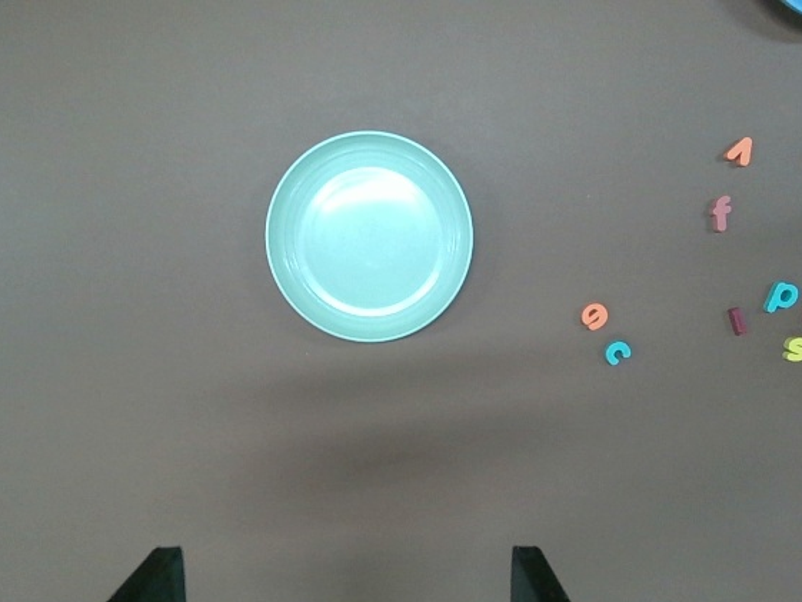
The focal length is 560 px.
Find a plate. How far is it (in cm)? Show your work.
Pixel: (369, 220)
Endpoints: (369, 132), (369, 341)
Size in pixels = 341 - 132 = 209 px
True size: about 19.6 cm
Distance = focal length * true size / size in pixels = 560 * 19.6 / 209 = 52.5 cm
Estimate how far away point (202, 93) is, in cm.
52.6
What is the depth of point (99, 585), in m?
0.63
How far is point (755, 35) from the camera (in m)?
0.51
